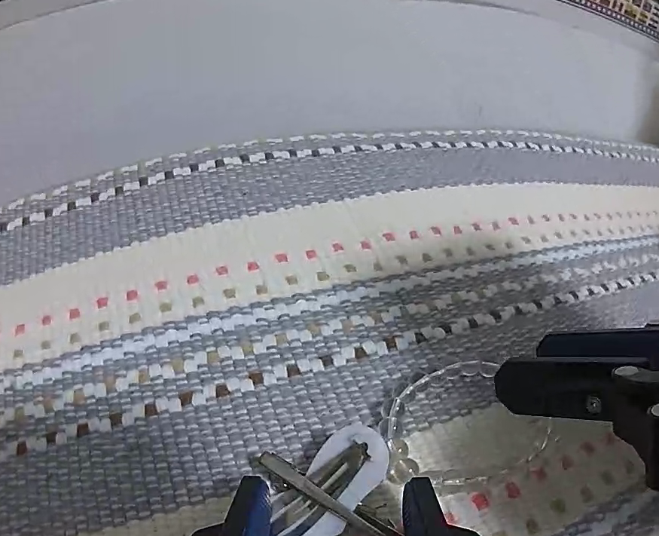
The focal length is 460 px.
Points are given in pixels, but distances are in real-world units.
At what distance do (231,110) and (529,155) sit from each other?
0.20 metres

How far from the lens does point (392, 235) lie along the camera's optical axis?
218 mm

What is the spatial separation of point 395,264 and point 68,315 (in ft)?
0.46

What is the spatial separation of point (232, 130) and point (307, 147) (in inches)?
2.02

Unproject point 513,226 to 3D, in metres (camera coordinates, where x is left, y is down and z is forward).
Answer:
(-0.098, -0.026, 0.238)

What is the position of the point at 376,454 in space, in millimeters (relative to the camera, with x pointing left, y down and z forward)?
(-14, 55, 128)

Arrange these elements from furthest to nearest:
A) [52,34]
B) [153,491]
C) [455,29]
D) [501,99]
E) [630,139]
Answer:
[630,139] > [501,99] > [455,29] > [52,34] > [153,491]

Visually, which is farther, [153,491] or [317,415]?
[317,415]

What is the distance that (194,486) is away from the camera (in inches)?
4.88

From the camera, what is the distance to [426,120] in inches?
12.12

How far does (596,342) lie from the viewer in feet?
0.48

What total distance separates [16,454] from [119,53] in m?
0.20

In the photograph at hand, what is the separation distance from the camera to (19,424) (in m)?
0.13

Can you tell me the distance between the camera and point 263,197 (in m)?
0.23

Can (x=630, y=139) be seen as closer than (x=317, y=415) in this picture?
No

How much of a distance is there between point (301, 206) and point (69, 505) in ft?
0.54

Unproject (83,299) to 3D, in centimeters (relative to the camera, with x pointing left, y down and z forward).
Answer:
(10.2, 0.9, 17.4)

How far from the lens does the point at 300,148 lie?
0.824ft

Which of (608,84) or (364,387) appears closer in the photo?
(364,387)

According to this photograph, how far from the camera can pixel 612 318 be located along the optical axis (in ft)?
0.64

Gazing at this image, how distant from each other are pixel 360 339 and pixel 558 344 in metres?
0.08

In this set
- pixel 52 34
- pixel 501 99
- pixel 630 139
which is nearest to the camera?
pixel 52 34

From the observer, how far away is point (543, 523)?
0.389 feet
